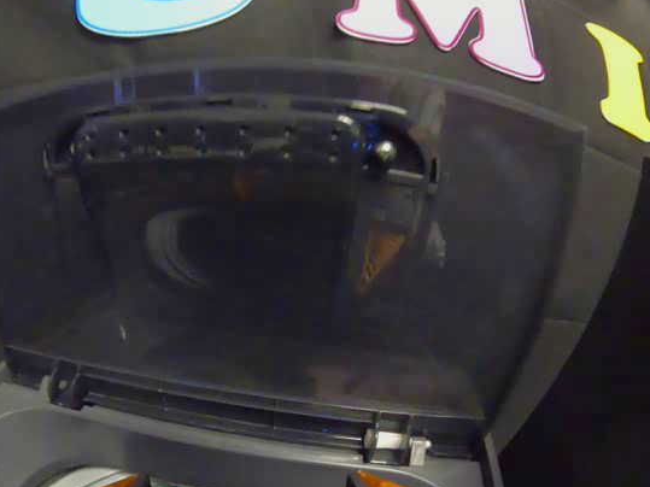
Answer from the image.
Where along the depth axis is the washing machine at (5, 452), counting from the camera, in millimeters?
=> 171
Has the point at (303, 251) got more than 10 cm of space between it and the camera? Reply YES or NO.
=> YES
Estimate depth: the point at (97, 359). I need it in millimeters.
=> 225
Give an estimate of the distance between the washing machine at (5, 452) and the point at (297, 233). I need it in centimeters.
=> 26.8
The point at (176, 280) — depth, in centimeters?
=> 20.5
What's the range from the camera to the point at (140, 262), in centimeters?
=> 20.1
